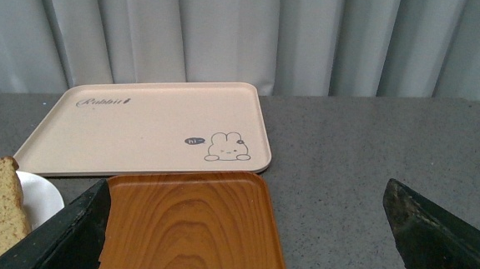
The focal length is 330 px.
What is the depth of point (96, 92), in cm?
65.6
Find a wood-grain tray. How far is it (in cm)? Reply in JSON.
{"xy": [193, 241], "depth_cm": 36.6}
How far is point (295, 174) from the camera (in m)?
0.460
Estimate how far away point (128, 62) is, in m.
0.650
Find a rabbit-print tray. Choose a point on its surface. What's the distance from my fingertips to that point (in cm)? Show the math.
Where the fingertips would meet: pixel (239, 187), depth ≈ 10.0 cm
Rabbit-print tray: pixel (106, 129), depth ≈ 55.6 cm
Forward = object depth - fingertip depth = 55.6 - 10.0 = 45.6 cm
Right of the fingertips ≈ -18.7 cm
Down from the fingertips ≈ 0.6 cm
Straight-line distance = sqrt(forward^2 + right^2 + down^2) = sqrt(45.6^2 + (-18.7)^2 + 0.6^2) = 49.3 cm
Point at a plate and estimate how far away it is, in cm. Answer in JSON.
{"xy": [42, 200], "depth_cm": 38.8}
